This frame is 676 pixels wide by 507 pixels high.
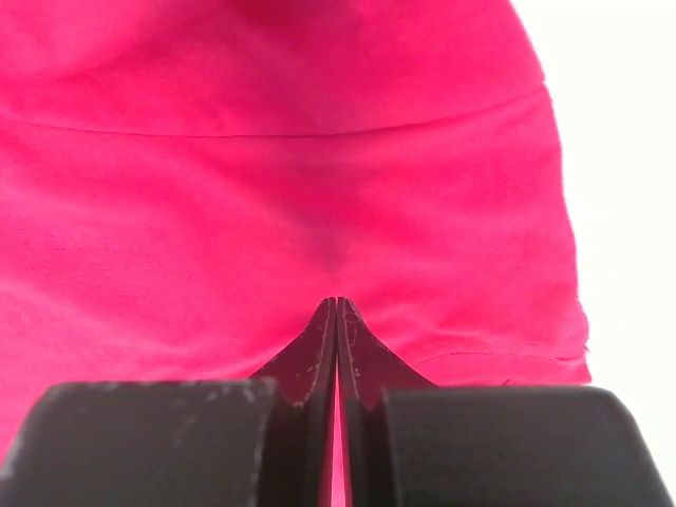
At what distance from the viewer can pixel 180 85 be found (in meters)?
0.13

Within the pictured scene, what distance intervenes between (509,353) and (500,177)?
0.251ft

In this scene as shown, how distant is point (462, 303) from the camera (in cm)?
15.9

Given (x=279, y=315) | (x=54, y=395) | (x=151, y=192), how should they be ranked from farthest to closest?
(x=279, y=315) > (x=151, y=192) > (x=54, y=395)

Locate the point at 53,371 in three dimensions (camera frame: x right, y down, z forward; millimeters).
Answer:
(-136, 54, 194)

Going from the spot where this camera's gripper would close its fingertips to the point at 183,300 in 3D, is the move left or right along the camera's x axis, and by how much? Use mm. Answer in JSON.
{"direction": "left", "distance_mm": 63}

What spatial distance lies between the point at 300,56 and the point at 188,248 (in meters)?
0.08

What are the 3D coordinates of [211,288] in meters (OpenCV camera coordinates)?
(-0.051, 0.012, 0.166)

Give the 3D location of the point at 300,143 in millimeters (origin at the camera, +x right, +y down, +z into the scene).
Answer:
(-13, -38, 135)

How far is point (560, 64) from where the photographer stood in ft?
0.40

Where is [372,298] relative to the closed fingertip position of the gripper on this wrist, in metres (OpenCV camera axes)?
(0.014, -0.002, 0.012)

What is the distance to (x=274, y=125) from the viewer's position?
0.13 metres

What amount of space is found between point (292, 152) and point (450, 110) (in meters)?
0.05

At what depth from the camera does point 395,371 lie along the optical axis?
84mm

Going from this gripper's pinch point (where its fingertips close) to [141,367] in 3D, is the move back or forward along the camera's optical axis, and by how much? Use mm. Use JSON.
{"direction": "forward", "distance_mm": 40}

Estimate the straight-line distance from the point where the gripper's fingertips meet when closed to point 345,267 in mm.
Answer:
16

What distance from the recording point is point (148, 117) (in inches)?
5.31

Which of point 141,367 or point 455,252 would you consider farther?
point 141,367

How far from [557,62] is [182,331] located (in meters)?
0.17

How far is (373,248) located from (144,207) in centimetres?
8.4

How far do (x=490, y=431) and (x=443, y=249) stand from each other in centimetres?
12.2

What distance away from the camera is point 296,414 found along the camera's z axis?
4.2cm

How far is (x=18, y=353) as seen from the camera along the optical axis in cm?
18.9

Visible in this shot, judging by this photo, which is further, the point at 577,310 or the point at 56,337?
the point at 56,337

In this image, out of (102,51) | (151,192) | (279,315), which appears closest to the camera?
(102,51)

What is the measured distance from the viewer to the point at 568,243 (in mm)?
149
